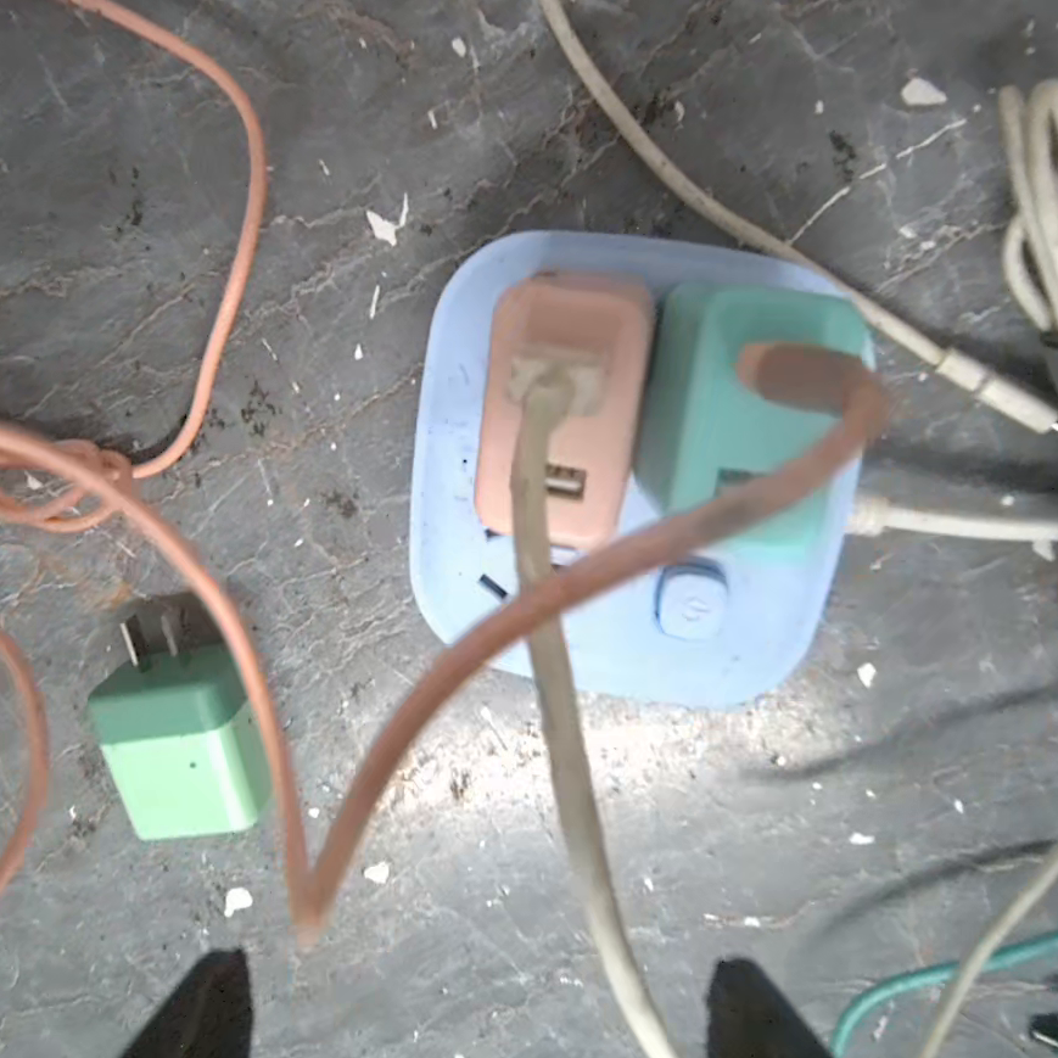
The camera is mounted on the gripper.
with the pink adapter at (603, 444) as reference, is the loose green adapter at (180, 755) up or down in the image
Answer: Down
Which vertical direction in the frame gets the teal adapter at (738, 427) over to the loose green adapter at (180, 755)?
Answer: Down
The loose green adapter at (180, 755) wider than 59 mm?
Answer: No
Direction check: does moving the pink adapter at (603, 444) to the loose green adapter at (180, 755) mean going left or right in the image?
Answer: Left
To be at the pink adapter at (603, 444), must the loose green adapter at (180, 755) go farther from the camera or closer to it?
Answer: Closer
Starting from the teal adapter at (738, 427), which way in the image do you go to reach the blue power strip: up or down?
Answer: Down
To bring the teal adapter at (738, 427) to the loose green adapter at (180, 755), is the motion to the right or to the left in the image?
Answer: Left
